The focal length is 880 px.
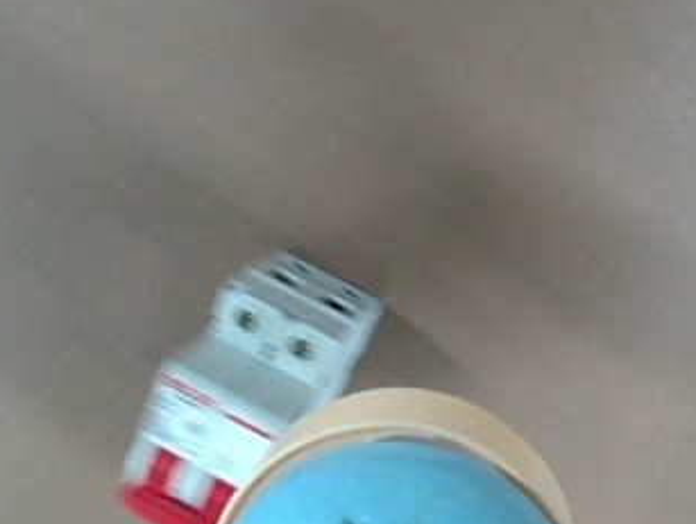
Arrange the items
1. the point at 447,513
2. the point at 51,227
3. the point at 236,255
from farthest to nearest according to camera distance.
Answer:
the point at 51,227 → the point at 236,255 → the point at 447,513

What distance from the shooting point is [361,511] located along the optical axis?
0.386 feet

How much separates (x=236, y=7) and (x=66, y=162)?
81 mm

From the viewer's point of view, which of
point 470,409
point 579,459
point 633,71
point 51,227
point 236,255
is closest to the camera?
point 470,409

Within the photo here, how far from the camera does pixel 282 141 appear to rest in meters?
0.276

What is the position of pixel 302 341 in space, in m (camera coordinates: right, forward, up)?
(-0.012, 0.245, -0.022)

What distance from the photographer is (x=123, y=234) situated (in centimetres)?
30.4

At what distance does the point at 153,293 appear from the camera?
0.307 meters

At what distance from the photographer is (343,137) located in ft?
0.880

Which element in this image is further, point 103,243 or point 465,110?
point 103,243

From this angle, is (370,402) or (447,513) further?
(370,402)

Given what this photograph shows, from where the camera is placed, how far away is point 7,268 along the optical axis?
0.324 meters

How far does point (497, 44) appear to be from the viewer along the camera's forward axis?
0.246m

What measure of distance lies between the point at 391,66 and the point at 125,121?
0.090 metres

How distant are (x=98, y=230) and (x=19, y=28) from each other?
0.068 m

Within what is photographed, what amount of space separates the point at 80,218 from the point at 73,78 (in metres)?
0.046

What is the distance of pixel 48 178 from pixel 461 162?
0.141 m

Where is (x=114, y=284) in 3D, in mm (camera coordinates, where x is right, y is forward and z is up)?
(-79, 311, -8)

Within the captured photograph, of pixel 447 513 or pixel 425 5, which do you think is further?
pixel 425 5

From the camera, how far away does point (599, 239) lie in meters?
0.251

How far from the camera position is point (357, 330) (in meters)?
0.257

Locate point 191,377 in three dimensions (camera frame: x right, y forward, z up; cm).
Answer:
(-4.0, 23.5, -3.0)

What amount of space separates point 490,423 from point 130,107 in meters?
0.191
